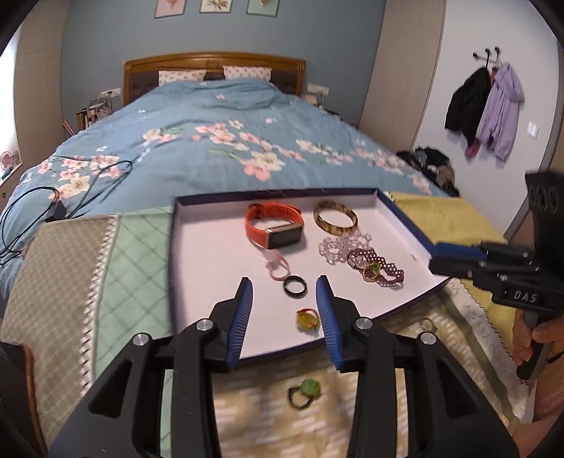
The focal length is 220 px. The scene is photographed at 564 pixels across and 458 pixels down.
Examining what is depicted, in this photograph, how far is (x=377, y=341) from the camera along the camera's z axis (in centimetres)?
6.5

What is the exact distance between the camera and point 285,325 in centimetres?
16.9

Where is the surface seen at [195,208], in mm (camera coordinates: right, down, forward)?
(-101, -24, 243)

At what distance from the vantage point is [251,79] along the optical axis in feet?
5.086

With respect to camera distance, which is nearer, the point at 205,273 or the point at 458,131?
the point at 205,273

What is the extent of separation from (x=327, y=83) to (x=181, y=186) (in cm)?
231.3

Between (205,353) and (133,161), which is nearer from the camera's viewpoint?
(205,353)

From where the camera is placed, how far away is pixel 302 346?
13.0 cm

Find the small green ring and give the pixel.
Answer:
(305, 390)

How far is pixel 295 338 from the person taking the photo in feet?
0.528

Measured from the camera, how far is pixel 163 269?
0.618 feet

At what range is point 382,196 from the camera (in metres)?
0.319

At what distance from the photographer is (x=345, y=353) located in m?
0.065

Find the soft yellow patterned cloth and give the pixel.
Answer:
(334, 416)

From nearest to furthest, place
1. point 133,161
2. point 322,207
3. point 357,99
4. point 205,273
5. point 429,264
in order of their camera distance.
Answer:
point 429,264, point 205,273, point 322,207, point 133,161, point 357,99

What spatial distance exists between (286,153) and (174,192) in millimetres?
380

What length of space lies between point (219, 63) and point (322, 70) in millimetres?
1076

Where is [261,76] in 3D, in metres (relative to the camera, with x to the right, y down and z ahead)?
(-0.183, -1.362, 1.617)

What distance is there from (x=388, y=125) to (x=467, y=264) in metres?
2.365
